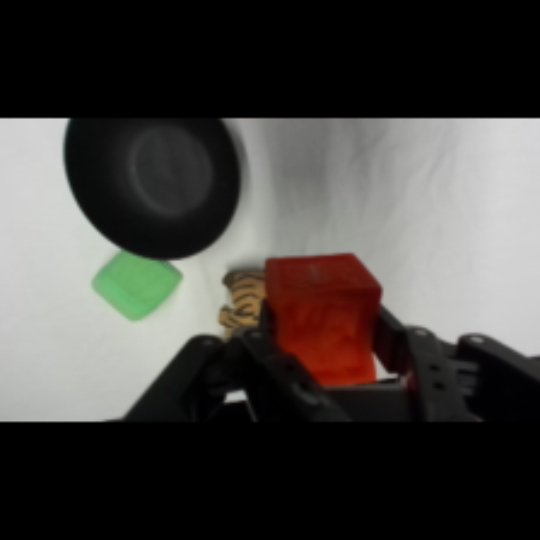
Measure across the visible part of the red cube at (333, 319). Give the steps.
True size: about 4.8 cm
Edge pixels: (273, 319), (374, 319)
Apparent size = 374 - 273 = 101 px
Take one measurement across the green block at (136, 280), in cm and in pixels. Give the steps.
True size: about 7.9 cm
Edge pixels: (113, 257), (159, 303)
Apparent size = sqrt((159 - 113)^2 + (303 - 257)^2) = 65 px
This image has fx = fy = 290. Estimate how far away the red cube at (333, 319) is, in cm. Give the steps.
Distance from the camera = focal length * true size / apparent size = 290 * 4.8 / 101 = 13.8 cm
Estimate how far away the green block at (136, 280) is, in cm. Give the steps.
Distance from the camera = focal length * true size / apparent size = 290 * 7.9 / 65 = 35.2 cm
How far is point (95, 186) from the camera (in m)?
0.316
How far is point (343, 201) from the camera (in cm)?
34.4
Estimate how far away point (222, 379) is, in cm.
10.6
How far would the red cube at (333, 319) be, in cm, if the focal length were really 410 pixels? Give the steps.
Distance from the camera = focal length * true size / apparent size = 410 * 4.8 / 101 = 19.5 cm
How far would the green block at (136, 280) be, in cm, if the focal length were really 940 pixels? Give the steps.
Distance from the camera = focal length * true size / apparent size = 940 * 7.9 / 65 = 114.2 cm
